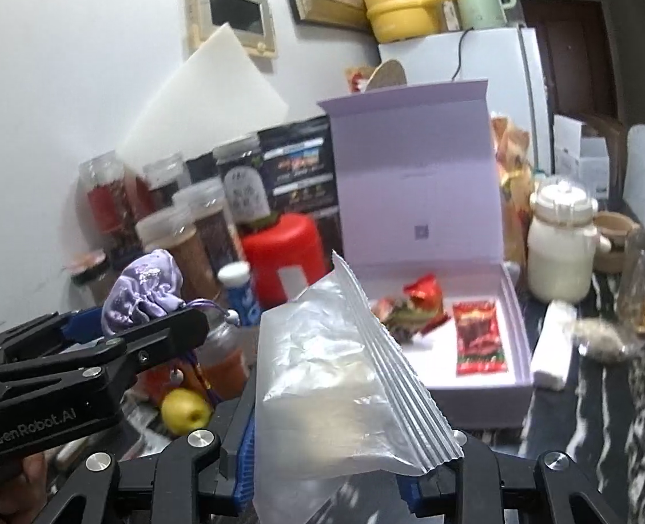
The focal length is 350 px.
the spot at (473,334) vs the spot at (357,54) closest = spot at (473,334)
measured depth of the spot at (184,330) (cm) = 14.6
distance camera to the spot at (249,317) (cm) = 37.8
front-most of the spot at (576,407), the spot at (374,3) = spot at (576,407)
estimated 3D distance, the spot at (184,330) to the spot at (473,334) (cm) = 33.0
